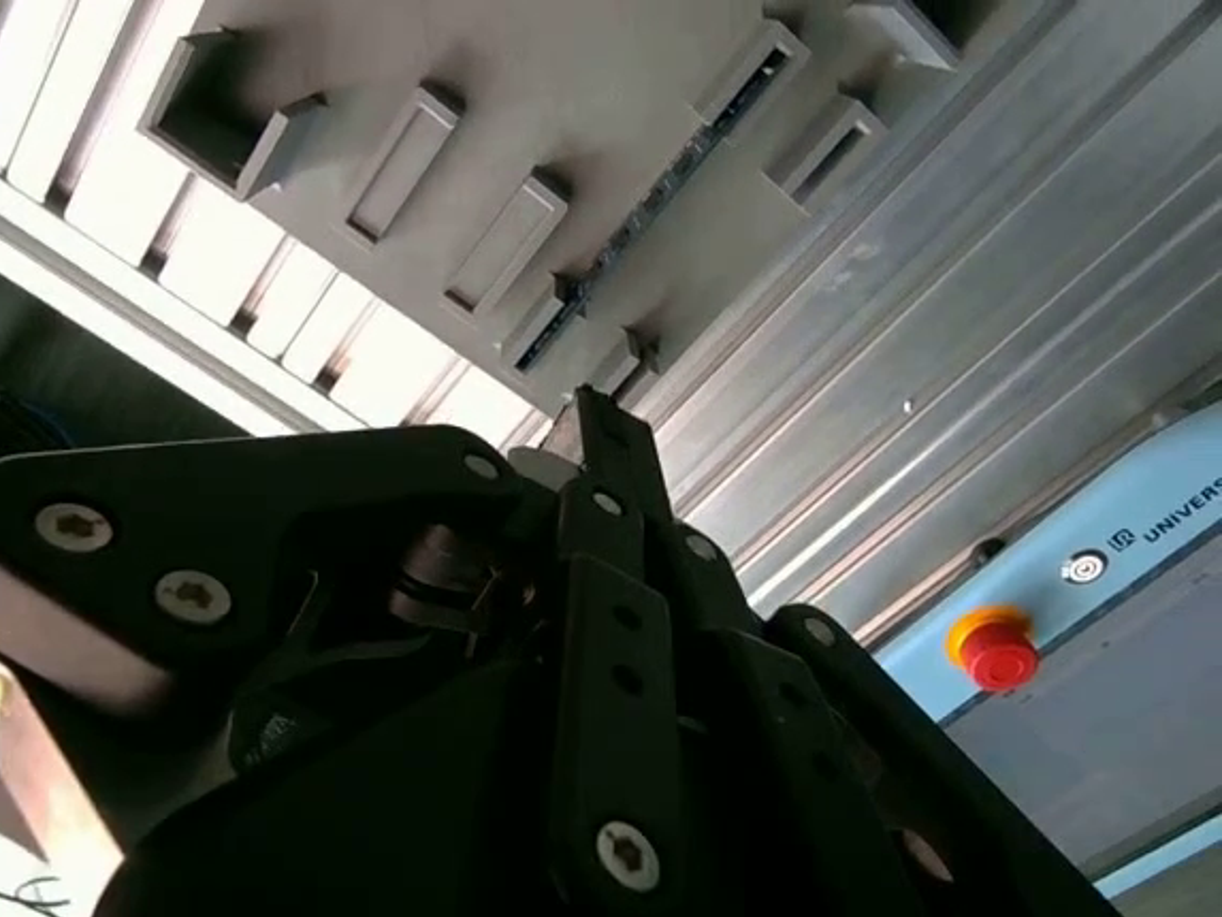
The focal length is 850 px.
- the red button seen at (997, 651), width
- 1.0 inches
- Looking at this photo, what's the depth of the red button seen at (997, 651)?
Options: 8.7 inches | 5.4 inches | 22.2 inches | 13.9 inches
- 13.9 inches
